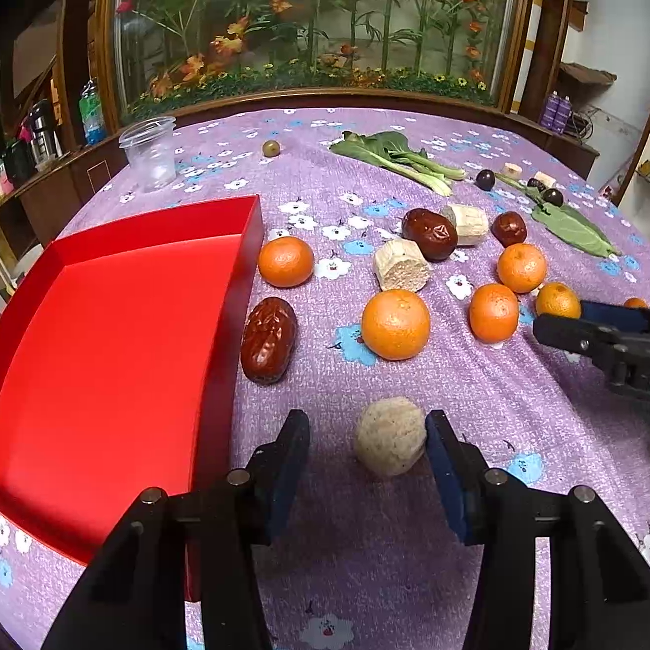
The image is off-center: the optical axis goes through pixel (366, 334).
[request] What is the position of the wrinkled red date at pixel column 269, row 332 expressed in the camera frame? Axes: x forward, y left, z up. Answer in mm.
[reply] 133, 44, 2
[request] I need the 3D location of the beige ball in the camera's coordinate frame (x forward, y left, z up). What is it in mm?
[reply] 109, -8, -36
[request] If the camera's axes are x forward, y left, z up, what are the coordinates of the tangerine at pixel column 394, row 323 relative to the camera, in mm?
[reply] 141, -12, 6
